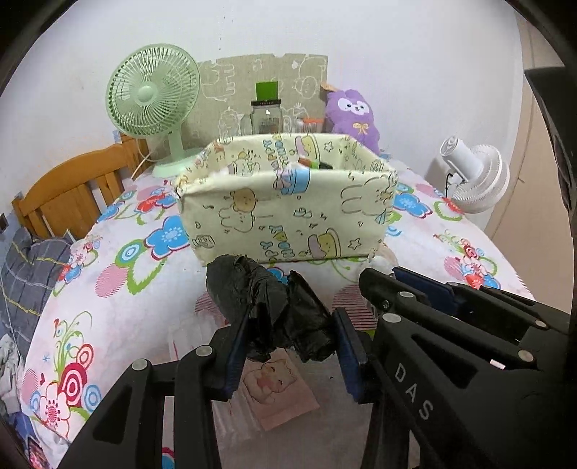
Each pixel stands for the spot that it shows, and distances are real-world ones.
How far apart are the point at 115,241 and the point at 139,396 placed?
12.67 inches

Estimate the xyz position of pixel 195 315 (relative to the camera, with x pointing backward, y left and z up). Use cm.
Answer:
(-18.2, 8.6, -5.7)

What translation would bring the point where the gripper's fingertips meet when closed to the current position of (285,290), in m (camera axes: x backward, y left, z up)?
(0.028, 0.002, 0.017)

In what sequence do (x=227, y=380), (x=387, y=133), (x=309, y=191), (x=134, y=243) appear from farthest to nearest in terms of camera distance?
(x=387, y=133)
(x=134, y=243)
(x=309, y=191)
(x=227, y=380)

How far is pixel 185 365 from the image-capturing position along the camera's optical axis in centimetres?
6.3

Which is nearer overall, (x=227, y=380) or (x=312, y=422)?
(x=227, y=380)

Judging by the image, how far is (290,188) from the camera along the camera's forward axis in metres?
0.17

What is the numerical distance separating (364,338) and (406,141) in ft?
2.65

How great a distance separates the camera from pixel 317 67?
46.6 centimetres

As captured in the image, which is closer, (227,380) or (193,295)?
(227,380)

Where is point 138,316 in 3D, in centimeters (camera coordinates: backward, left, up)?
(-17.7, 15.2, -6.4)

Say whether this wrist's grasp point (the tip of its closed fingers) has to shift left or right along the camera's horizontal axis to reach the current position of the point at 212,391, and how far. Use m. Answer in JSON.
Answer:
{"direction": "left", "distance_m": 0.026}

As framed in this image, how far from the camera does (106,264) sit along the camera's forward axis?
0.23 metres

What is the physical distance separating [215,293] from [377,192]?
0.15m

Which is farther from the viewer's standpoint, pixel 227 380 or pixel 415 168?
pixel 415 168

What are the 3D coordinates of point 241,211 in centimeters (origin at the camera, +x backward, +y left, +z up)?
(-17.9, 4.1, 3.4)

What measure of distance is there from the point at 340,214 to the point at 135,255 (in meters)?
0.26

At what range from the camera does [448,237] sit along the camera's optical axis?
26.0 cm

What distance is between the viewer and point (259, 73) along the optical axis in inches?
18.19

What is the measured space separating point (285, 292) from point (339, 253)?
0.13 metres

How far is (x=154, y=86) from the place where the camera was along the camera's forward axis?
0.27 meters

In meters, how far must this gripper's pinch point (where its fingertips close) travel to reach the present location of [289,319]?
0.04

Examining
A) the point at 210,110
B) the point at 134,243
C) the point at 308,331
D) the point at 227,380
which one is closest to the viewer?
the point at 227,380

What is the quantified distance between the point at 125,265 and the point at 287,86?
593 mm

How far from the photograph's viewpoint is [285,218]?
18.7 centimetres

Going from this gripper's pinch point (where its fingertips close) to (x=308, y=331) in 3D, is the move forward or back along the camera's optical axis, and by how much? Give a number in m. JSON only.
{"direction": "back", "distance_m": 0.038}

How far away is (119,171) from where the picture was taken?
54.3 cm
